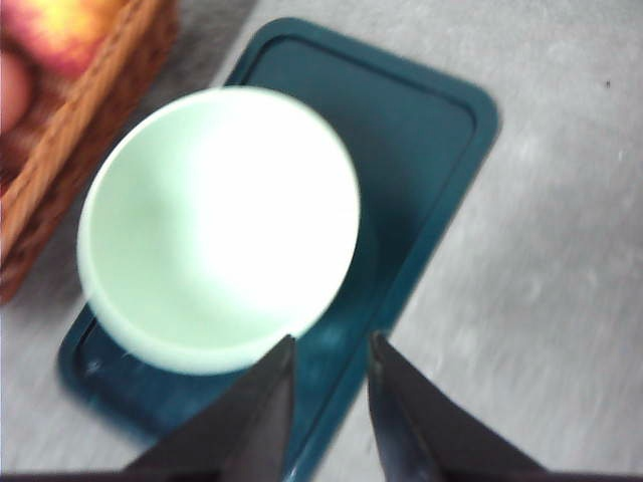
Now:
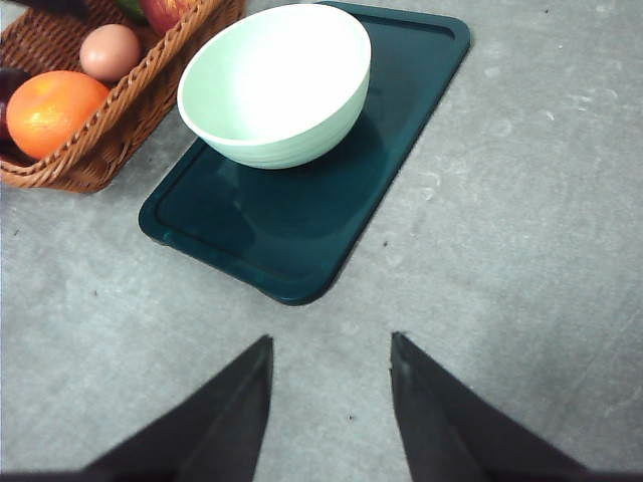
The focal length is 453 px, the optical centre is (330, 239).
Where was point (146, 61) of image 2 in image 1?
[32, 171]
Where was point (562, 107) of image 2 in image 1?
[610, 268]
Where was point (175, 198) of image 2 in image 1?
[99, 339]
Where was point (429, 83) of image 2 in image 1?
[436, 200]
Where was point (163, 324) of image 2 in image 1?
out of view
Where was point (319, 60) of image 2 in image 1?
[286, 167]
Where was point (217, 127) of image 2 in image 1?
[144, 276]
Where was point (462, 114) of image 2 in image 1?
[476, 256]
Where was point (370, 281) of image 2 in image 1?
out of view
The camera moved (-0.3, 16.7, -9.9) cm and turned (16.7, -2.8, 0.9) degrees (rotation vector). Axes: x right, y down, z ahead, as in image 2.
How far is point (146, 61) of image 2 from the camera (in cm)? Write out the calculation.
Same point in image 1: (32, 171)
Lens distortion: small
With the camera's turn undone = (32, 171) rotated by (-16.7, 2.8, -0.9) degrees = (63, 308)
Shift in y = 308 - 61 = 247 px
Pixels from centre = 308 - 239 = 69 px
Depth = (focal length * move down - pixels from centre * move ahead) / shift = (453 * 16.7 - 69 * (-9.9)) / 247 = (7565.1 - (-683.1)) / 247 = 8248.2 / 247 = 33.4 cm
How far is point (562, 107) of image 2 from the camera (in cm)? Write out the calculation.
Same point in image 1: (610, 268)
Lens distortion: small
With the camera's turn undone = (610, 268) rotated by (-16.7, 2.8, -0.9) degrees = (663, 405)
Shift in y = 405 - 107 = 298 px
Pixels from centre = 405 - 239 = 166 px
Depth = (focal length * move down - pixels from centre * move ahead) / shift = (453 * 16.7 - 166 * (-9.9)) / 298 = (7565.1 - (-1643.4)) / 298 = 9208.5 / 298 = 30.9 cm
